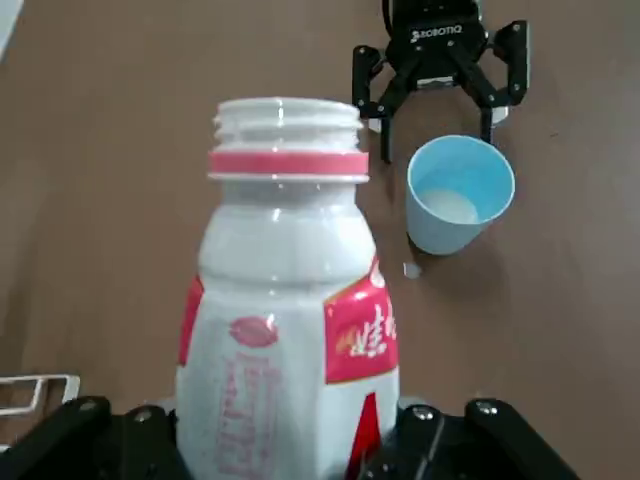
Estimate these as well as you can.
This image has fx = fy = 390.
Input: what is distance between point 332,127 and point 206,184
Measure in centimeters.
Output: about 32.5 cm
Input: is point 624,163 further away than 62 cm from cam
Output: nope
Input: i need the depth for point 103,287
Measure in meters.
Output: about 0.350 m
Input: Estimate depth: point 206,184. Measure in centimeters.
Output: about 38.8 cm
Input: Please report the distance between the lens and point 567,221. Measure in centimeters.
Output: about 34.9 cm
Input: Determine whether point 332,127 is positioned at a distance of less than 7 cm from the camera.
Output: nope
